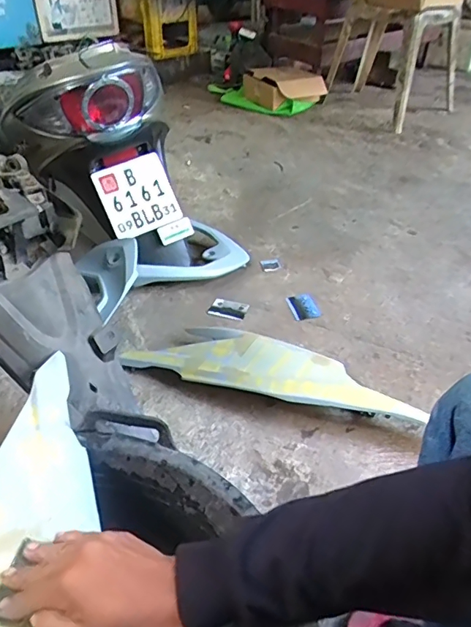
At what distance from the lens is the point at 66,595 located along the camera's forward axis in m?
0.346

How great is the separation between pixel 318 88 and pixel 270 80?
0.228m

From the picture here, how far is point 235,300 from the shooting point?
45.61 inches

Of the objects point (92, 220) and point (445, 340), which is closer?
point (445, 340)

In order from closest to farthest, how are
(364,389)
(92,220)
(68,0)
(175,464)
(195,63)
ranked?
1. (175,464)
2. (364,389)
3. (92,220)
4. (68,0)
5. (195,63)

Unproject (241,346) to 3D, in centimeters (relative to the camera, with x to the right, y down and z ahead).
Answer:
(1.2, 6.5, 94.0)

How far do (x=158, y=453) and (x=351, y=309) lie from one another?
27.20 inches

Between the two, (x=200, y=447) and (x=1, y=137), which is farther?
(x=1, y=137)

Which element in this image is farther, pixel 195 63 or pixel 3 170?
pixel 195 63

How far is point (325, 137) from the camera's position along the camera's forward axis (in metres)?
1.842

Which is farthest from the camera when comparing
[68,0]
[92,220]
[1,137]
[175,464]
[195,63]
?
[195,63]

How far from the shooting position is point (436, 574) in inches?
12.75

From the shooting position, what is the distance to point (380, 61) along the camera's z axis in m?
2.091

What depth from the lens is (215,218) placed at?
4.729 feet

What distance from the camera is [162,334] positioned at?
105.8 cm

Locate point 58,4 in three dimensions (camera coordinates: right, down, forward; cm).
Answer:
(-77.6, -135.6, 210.6)

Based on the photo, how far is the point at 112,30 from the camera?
7.438ft

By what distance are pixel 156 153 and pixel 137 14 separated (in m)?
1.439

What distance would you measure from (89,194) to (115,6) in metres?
1.567

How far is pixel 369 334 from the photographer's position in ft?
3.493

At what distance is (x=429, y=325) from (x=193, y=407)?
56.9cm

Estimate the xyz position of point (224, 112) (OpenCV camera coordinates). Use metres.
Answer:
(-0.044, -0.842, 2.010)

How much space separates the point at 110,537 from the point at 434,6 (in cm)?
191.9
